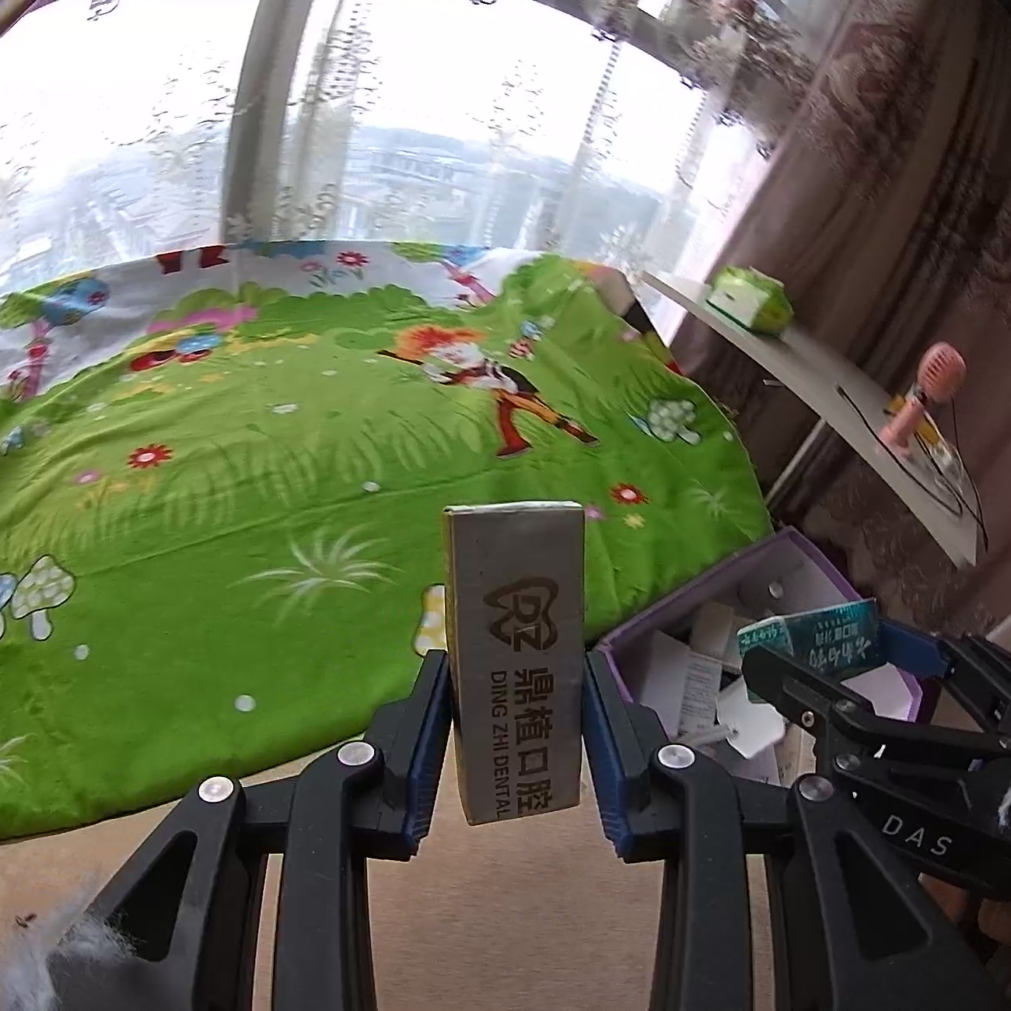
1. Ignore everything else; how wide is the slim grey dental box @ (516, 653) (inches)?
1.2 inches
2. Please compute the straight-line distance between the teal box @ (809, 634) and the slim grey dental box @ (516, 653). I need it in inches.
4.7 inches
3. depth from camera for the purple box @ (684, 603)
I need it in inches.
14.1 inches
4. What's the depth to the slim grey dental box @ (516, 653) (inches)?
4.0 inches
